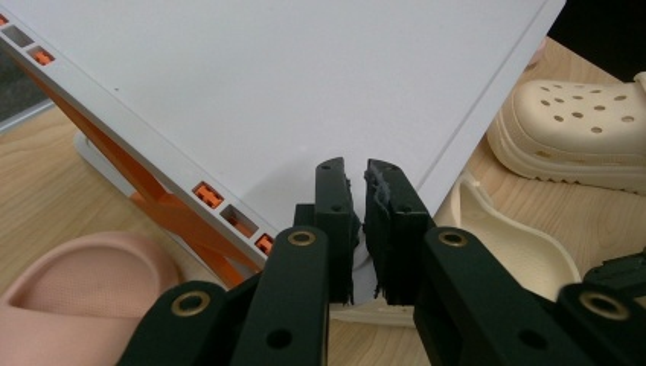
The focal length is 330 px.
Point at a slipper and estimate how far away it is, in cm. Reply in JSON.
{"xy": [566, 133], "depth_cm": 30.4}
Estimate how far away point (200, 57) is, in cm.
11.9
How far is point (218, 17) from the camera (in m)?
0.134
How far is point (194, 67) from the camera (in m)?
0.115
